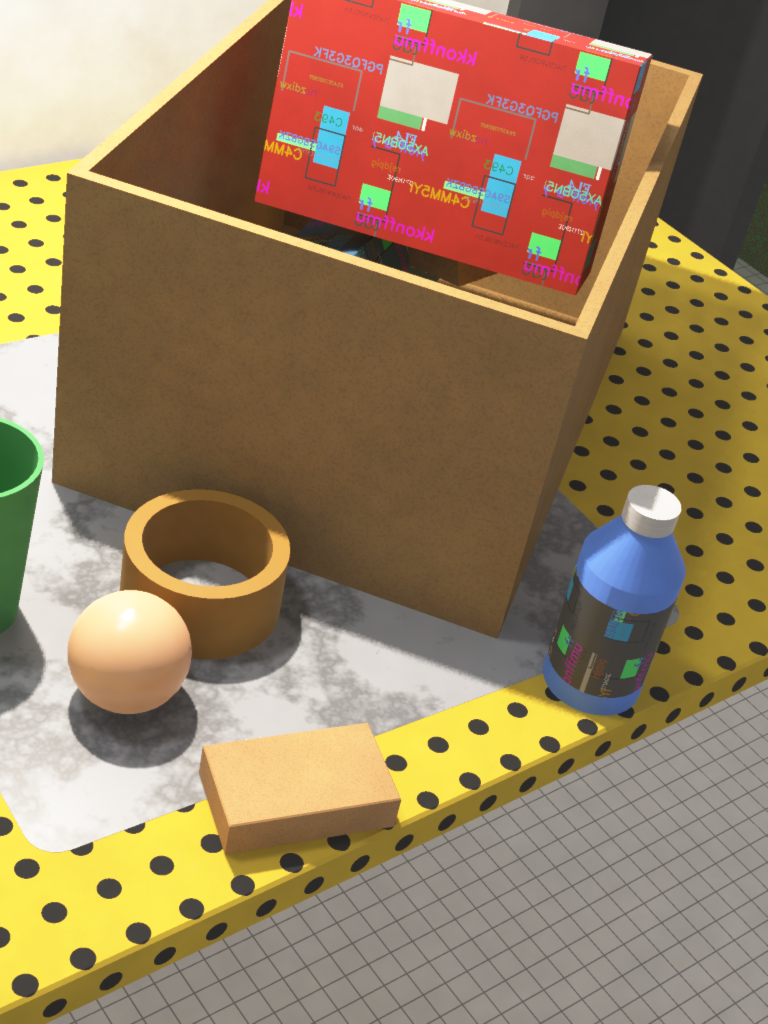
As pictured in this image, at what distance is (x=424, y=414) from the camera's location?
890mm

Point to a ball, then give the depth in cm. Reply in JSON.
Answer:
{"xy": [129, 652], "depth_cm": 82.6}

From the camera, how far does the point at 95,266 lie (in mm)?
902

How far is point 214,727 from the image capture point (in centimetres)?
87.3

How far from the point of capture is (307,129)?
103.2cm

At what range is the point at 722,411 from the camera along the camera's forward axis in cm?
120.8

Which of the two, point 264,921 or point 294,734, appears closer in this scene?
point 294,734

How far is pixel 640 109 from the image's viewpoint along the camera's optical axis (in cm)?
115.8

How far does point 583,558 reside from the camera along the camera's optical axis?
88.8cm

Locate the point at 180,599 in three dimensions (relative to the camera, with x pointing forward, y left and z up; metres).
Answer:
(0.883, 0.113, -0.049)

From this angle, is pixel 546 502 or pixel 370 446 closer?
pixel 370 446

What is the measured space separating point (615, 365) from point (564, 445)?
0.903ft

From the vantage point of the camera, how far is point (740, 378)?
1249 mm

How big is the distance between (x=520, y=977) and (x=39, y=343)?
3.304 feet

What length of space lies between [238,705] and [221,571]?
0.366 feet

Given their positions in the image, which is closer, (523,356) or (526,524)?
(523,356)

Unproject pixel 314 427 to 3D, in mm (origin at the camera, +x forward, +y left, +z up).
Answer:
(919, 40, 49)

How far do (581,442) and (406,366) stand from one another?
0.986 feet
